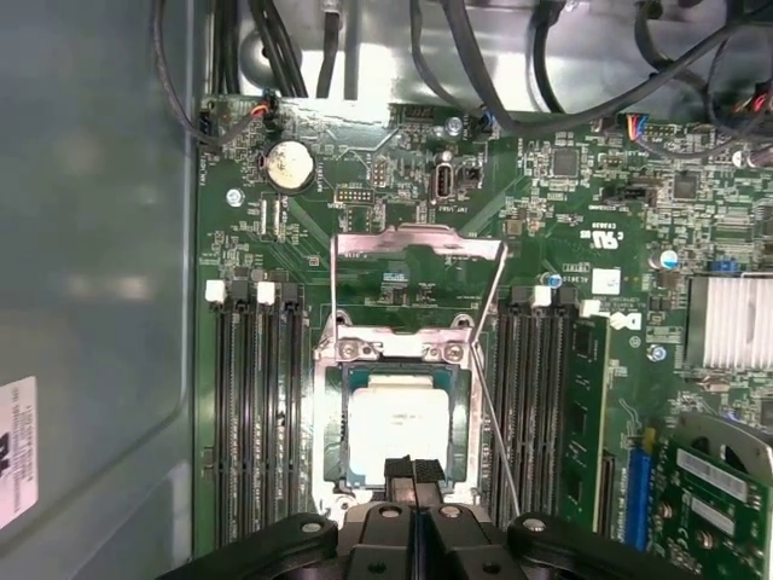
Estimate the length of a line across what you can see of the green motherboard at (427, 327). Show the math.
Real span ≈ 22.7 cm
Edge pixels: (196, 327), (687, 327)
Span in the image = 687 - 196 = 491 px
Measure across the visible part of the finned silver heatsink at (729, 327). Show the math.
Real span ≈ 4.2 cm
Edge pixels: (729, 277), (729, 367)
Span in the image = 367 - 277 = 90 px
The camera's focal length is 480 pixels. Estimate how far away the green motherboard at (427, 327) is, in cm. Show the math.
Depth = focal length * real span / span in the image = 480 * 22.7 / 491 = 22.2 cm
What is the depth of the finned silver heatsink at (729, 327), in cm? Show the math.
Depth = focal length * real span / span in the image = 480 * 4.2 / 90 = 22.4 cm
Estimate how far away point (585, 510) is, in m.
0.20
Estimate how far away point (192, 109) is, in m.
0.20
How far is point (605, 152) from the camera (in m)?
0.22
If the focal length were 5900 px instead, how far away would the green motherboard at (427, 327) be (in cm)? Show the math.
Depth = focal length * real span / span in the image = 5900 * 22.7 / 491 = 272.8 cm
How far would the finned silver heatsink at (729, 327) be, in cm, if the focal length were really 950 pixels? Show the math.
Depth = focal length * real span / span in the image = 950 * 4.2 / 90 = 44.3 cm
